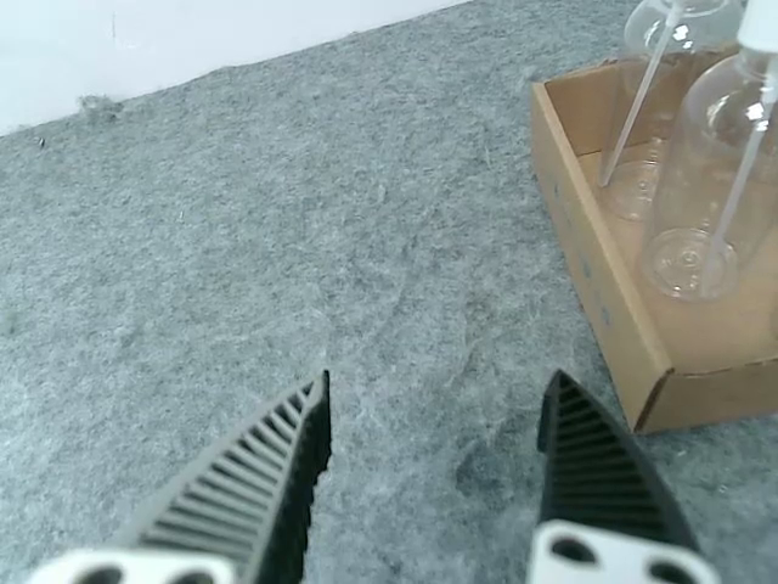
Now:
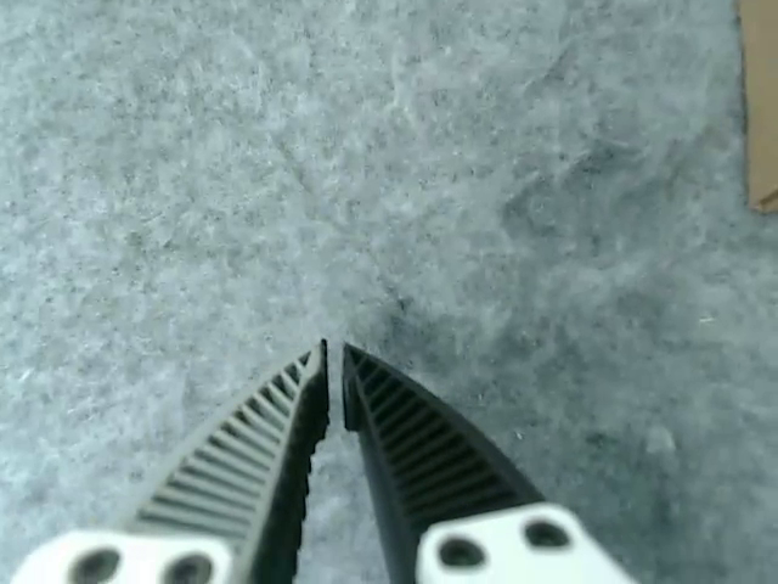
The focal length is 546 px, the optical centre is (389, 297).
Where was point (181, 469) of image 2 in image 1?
on the gripper
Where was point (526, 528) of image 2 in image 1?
on the gripper
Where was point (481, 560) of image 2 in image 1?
on the gripper
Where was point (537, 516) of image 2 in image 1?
on the gripper
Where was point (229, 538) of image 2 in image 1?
on the gripper
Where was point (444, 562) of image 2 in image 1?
on the gripper
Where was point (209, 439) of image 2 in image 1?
on the gripper
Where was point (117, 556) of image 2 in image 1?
on the gripper
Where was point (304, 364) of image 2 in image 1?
on the gripper
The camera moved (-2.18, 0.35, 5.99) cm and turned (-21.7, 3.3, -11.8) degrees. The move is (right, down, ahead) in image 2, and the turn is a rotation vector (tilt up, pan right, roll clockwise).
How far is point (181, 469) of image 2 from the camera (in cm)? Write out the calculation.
Same point in image 1: it moves with the camera, so can't triangulate
Depth ≈ 9.2 cm
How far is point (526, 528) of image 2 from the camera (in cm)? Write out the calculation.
Same point in image 1: it moves with the camera, so can't triangulate
Depth ≈ 7.6 cm
